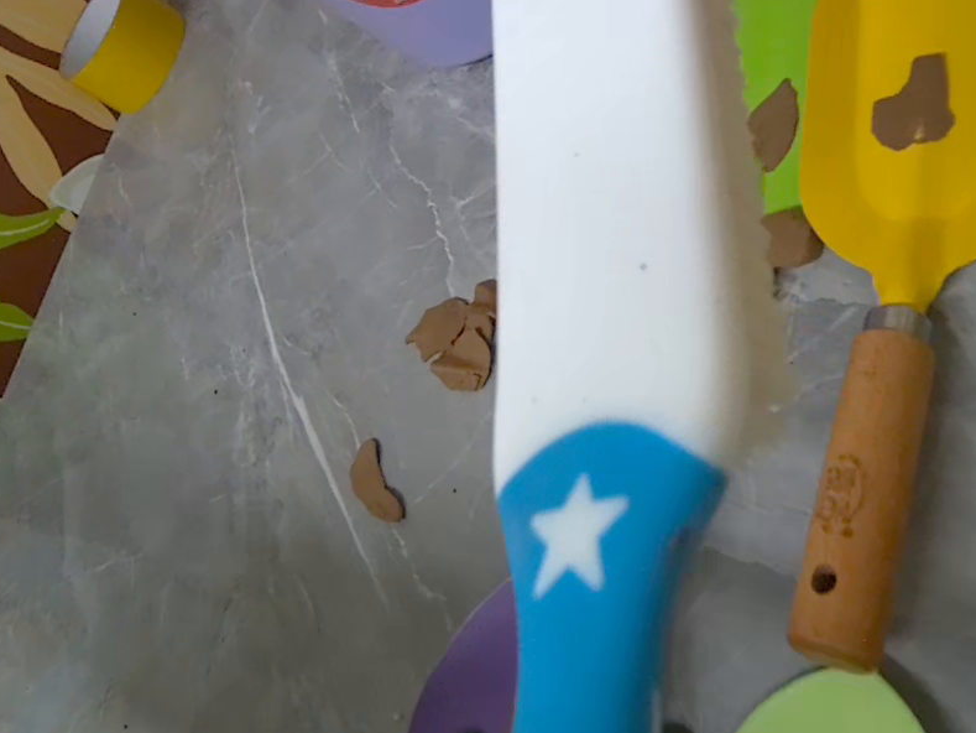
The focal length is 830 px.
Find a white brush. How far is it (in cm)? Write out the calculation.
Position in the image: (643, 375)
Opposite edges: (495, 446), (743, 453)
Apparent size = √((743 − 495)² + (453 − 446)²) = 248 px
Physical size ≈ 3.0 cm
Depth = focal length × physical size ÷ apparent size = 830 × 3.0 ÷ 248 = 10.0 cm
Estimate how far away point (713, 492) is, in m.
0.09
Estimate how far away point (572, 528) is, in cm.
8.9
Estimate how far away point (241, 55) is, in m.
0.58
